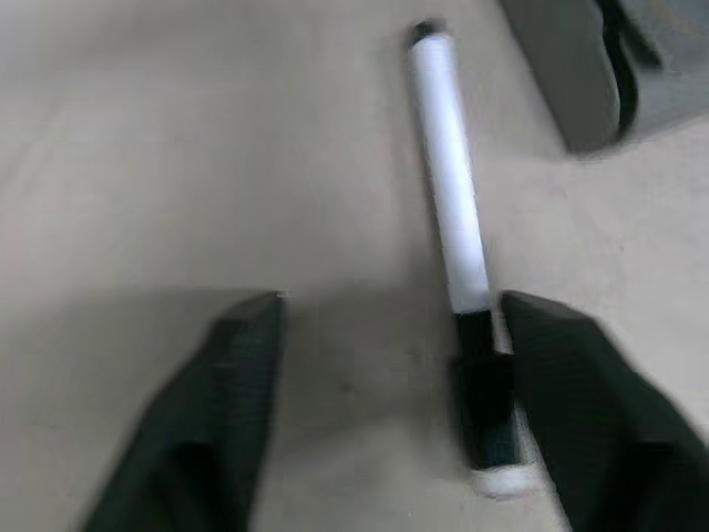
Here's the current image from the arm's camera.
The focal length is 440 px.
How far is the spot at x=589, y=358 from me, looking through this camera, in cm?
7.0 centimeters
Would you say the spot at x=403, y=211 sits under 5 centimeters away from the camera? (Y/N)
N
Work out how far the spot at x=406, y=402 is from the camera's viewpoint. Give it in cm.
10.4 centimeters
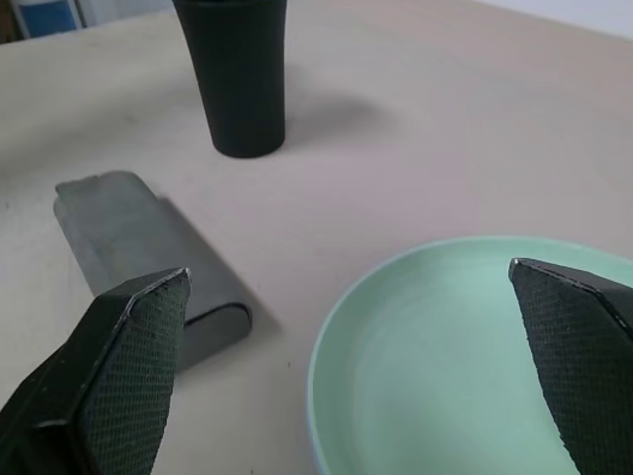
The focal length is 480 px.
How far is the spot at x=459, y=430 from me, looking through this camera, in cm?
18.7 centimeters
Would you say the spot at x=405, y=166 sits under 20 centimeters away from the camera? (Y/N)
N
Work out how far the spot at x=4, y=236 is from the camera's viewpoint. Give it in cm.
31.2 centimeters
